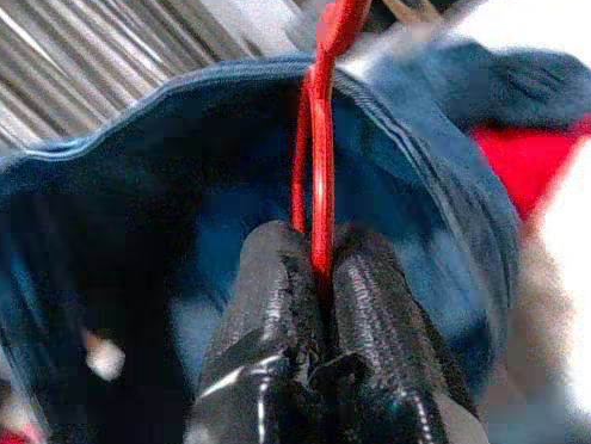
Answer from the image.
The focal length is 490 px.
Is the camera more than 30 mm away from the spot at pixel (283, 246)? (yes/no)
Yes.
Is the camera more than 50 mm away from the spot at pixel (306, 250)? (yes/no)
Yes.
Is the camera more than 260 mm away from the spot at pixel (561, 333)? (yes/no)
No.
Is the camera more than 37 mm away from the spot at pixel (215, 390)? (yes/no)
Yes.
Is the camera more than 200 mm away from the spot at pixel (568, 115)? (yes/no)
Yes.
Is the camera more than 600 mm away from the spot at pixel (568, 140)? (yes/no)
No.
